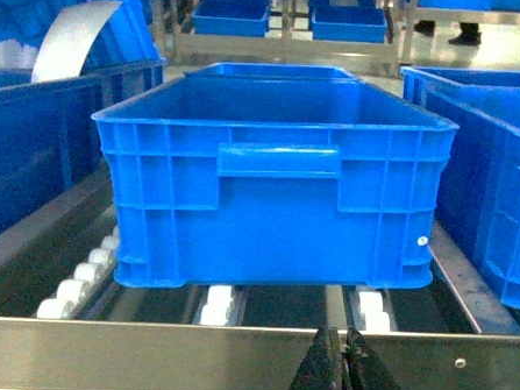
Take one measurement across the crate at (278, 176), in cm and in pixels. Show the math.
True size ≈ 29.2 cm
Edges: (111, 176), (440, 176)
Size in the image = 440 - 111 = 329 px
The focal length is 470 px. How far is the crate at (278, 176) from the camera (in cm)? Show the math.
Distance from the camera = focal length × true size / size in the image = 470 × 29.2 / 329 = 41.7 cm
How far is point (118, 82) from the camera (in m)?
0.88
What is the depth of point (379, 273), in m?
0.46
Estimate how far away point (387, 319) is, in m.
0.43
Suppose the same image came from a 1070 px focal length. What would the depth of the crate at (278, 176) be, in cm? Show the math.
Distance from the camera = focal length × true size / size in the image = 1070 × 29.2 / 329 = 95.0 cm
